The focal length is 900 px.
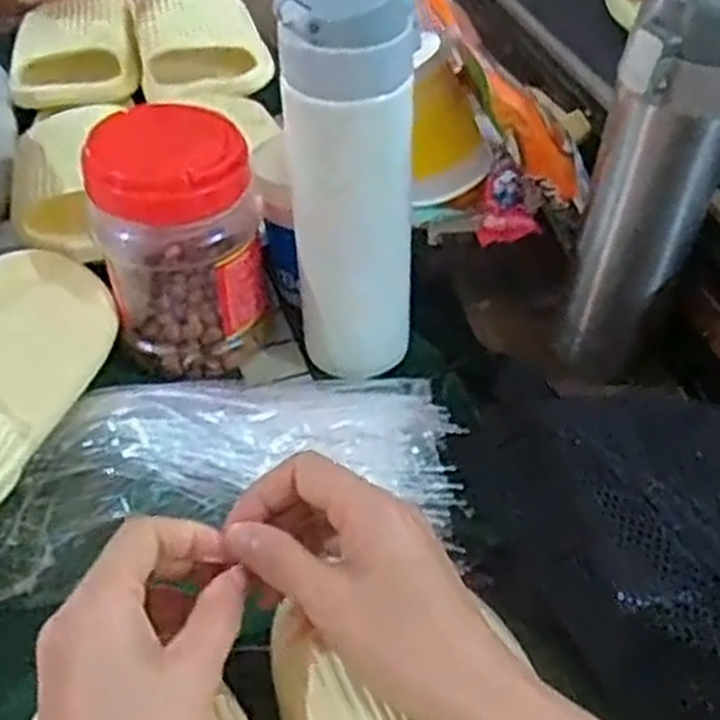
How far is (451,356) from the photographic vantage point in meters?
0.551

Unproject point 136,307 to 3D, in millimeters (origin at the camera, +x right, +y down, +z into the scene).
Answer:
(-128, -30, 521)

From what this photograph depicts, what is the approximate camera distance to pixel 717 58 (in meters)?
0.401

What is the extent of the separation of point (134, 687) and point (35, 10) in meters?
0.641

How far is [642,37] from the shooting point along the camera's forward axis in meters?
0.403

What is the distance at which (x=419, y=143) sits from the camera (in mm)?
555

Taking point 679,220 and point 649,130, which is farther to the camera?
point 679,220

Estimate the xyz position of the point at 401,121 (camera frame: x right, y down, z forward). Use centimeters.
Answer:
(2.0, -11.6, 43.7)

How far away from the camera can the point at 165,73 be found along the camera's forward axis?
742 mm

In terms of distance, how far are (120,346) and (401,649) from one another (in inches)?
11.52

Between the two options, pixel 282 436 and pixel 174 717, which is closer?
pixel 174 717

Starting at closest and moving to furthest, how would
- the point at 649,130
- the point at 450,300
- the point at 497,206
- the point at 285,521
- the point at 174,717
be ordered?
the point at 174,717 < the point at 285,521 < the point at 649,130 < the point at 497,206 < the point at 450,300

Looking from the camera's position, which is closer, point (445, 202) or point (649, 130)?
point (649, 130)

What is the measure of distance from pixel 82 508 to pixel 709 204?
0.366 metres

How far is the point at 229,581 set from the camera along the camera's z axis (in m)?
0.361

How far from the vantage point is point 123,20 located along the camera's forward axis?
2.462 feet

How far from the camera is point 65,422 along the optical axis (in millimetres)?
504

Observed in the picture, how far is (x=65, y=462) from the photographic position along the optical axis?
1.577 ft

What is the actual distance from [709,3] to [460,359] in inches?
9.42

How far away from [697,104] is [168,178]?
264 mm

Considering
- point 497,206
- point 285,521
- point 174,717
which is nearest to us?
point 174,717

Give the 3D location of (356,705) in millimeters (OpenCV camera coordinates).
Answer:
(-1, 132, 343)
